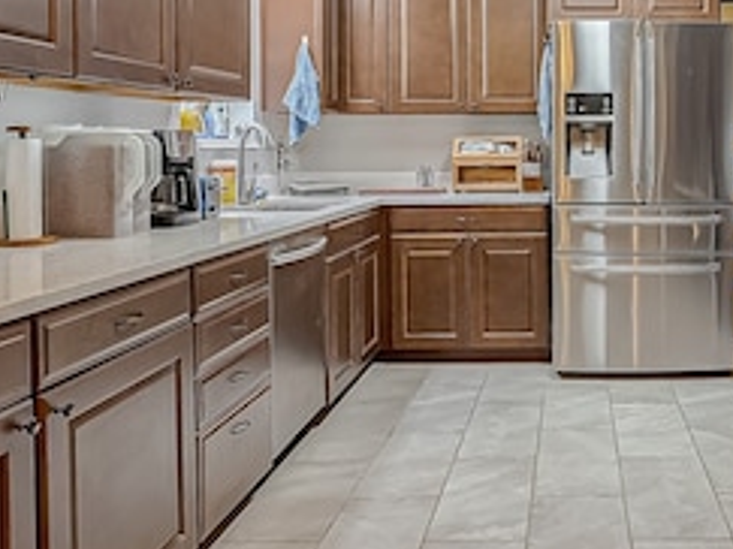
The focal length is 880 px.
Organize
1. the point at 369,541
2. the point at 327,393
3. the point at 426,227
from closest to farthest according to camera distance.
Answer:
the point at 369,541 → the point at 327,393 → the point at 426,227

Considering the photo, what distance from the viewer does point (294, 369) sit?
11.3 ft

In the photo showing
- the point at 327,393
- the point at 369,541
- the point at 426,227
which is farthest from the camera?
the point at 426,227

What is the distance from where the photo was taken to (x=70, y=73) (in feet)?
8.01

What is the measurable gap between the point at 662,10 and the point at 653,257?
131 cm

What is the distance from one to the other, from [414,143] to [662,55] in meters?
1.65

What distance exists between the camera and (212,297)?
8.77ft

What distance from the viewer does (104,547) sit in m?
2.14

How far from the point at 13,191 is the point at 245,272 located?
2.20ft

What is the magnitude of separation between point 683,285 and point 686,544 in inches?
73.6

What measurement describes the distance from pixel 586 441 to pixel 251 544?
4.33 ft

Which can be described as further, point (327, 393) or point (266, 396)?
point (327, 393)

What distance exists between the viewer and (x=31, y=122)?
2.95 m

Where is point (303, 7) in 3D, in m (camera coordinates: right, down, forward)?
(-0.32, -1.42, 4.71)

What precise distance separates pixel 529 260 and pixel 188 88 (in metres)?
2.06

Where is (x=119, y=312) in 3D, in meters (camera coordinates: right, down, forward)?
(-0.52, 0.07, 2.14)

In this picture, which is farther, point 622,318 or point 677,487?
point 622,318

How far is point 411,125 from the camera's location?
5.15 meters

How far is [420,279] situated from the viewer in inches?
183

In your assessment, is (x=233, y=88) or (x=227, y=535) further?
(x=233, y=88)

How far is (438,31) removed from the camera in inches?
188

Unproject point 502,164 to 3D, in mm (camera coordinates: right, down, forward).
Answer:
(751, -604, 4750)

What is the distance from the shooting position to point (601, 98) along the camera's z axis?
4085 millimetres
